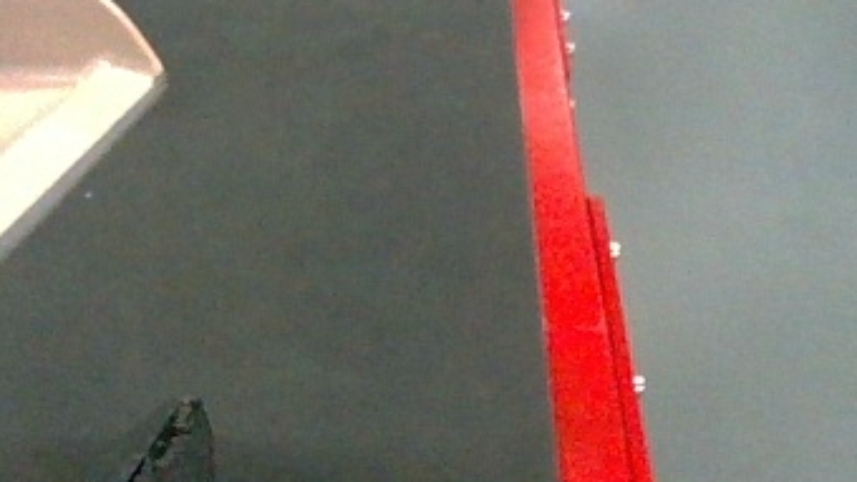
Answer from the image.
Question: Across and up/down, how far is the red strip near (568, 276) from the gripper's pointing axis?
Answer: Right 0.3 centimeters, down 21.6 centimeters.

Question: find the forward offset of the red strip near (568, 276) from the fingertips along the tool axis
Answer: Approximately 32.0 centimeters.

